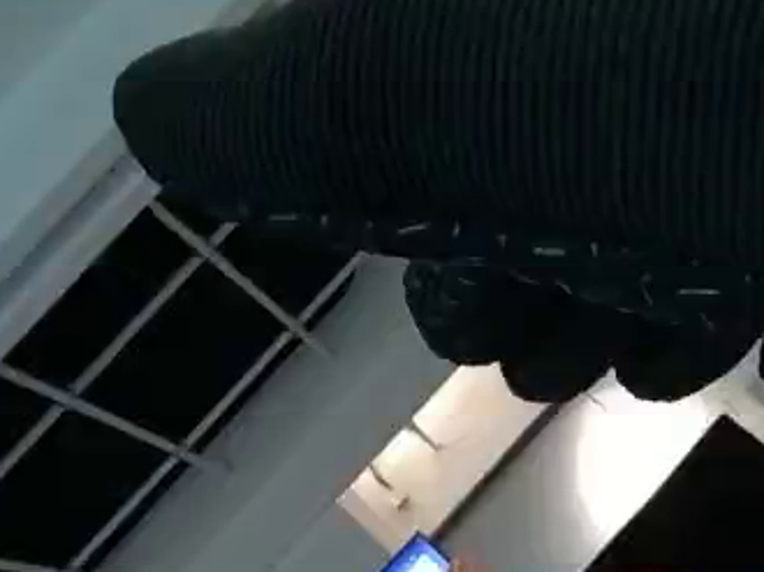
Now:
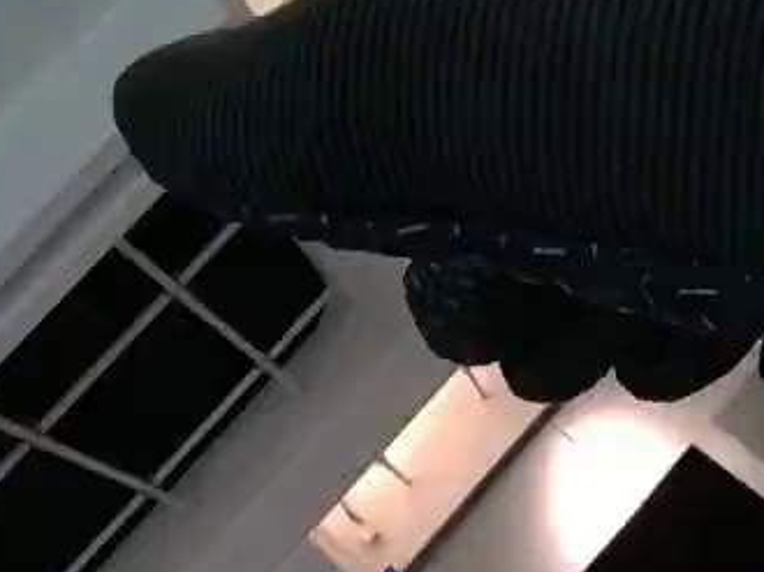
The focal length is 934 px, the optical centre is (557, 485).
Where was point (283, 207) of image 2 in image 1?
on the gripper
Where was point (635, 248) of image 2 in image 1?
on the gripper
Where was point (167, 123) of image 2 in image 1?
on the gripper
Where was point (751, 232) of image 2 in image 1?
on the gripper
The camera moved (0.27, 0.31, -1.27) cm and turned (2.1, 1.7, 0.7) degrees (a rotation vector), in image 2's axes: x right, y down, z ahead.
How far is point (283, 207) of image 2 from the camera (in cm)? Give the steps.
In image 1: it moves with the camera, so can't triangulate
Estimated depth ≈ 8.2 cm
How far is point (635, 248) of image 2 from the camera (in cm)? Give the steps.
In image 1: it moves with the camera, so can't triangulate
Estimated depth ≈ 7.1 cm
